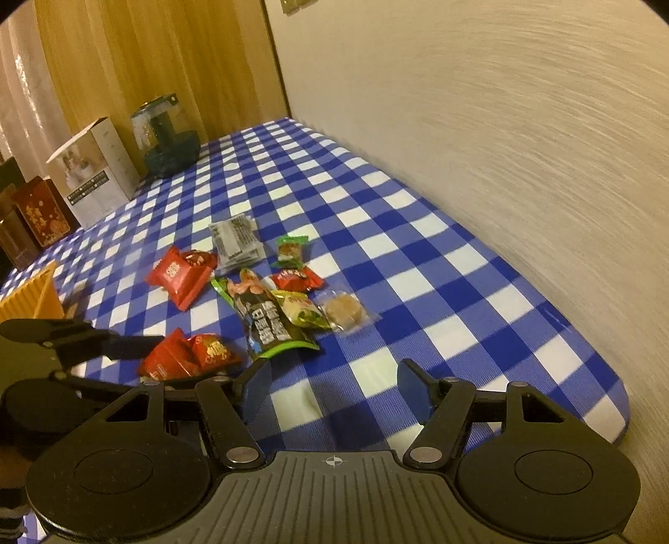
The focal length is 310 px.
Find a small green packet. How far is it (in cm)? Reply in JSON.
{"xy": [289, 254], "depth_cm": 26.9}
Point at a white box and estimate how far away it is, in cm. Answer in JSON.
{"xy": [94, 173], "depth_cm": 44.1}
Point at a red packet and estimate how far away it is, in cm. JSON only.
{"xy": [182, 274], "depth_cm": 26.7}
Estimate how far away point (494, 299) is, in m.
0.21
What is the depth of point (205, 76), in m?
0.53
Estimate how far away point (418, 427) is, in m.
0.16
